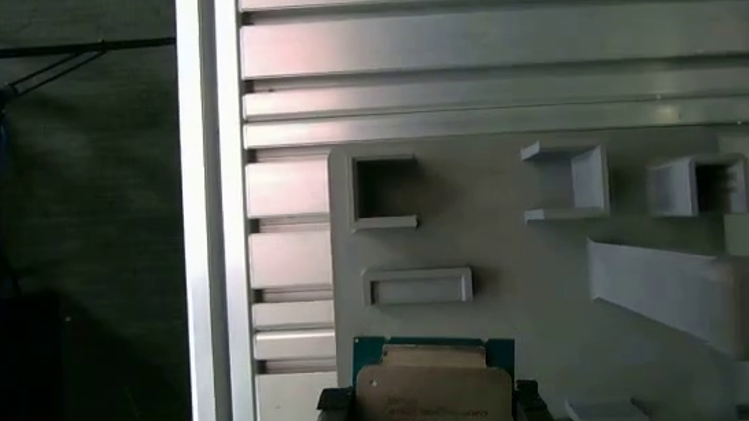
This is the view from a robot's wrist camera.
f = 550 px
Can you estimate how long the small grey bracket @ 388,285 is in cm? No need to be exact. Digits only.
6
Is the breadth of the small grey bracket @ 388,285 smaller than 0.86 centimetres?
no
